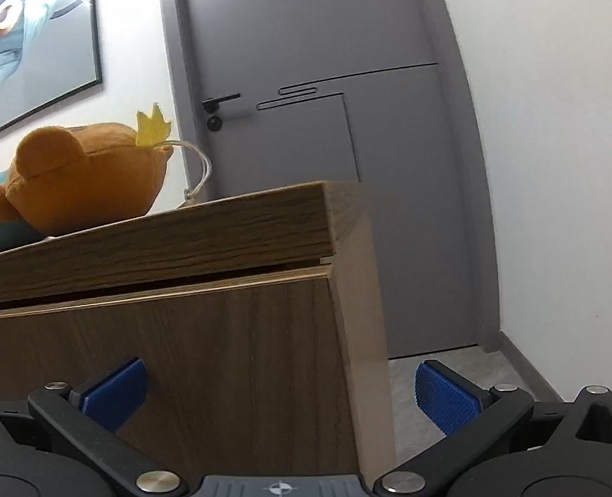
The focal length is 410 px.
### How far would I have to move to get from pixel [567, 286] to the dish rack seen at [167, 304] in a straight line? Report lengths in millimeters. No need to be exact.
No dish rack in this image.

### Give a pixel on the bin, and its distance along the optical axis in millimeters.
No bin in view.

### Estimate depth: the smooth grey door seen at [312, 56]. Report lengths in millimeters. No need to be exact.
1237 mm.

